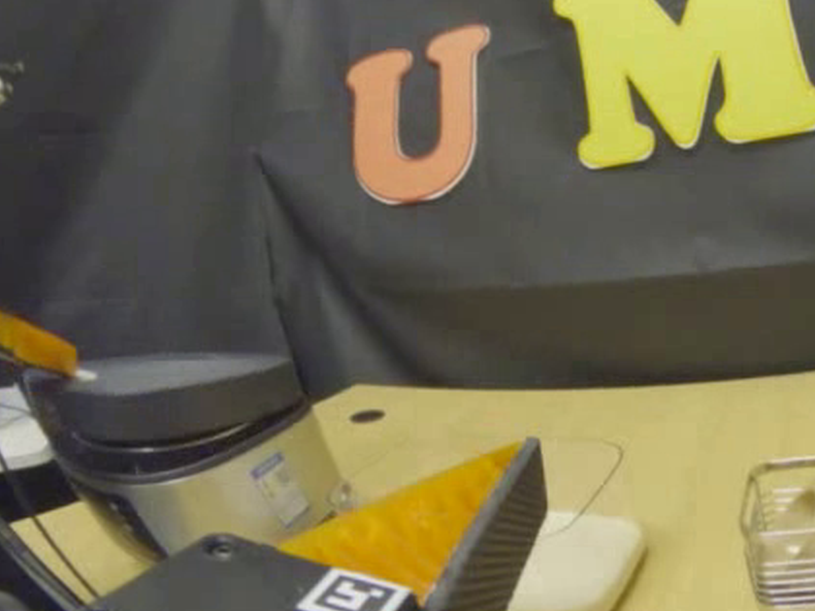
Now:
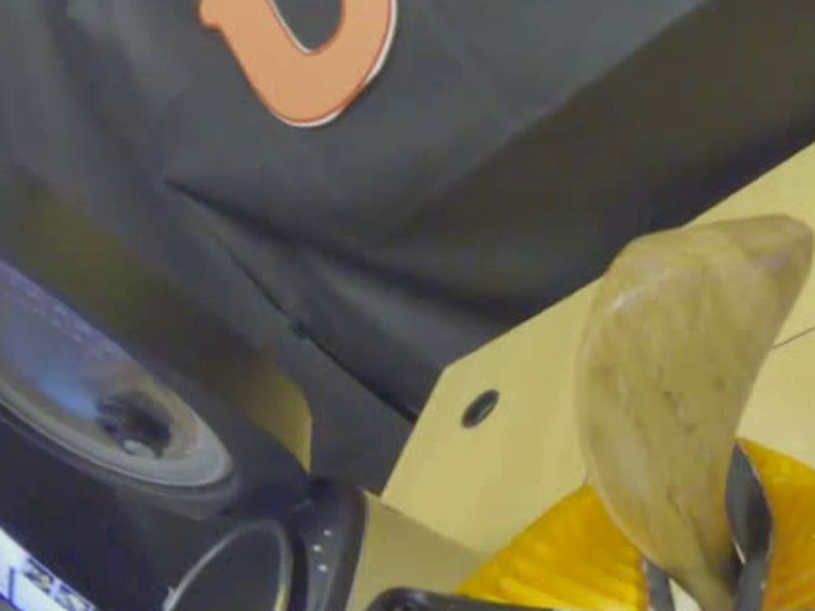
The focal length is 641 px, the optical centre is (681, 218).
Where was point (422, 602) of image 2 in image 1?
on the gripper
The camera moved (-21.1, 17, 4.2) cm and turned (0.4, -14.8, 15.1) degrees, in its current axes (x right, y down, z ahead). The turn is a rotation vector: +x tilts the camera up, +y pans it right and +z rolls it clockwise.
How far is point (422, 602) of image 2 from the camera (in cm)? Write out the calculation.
Match in image 1: it moves with the camera, so can't triangulate
Estimated depth ≈ 7.1 cm
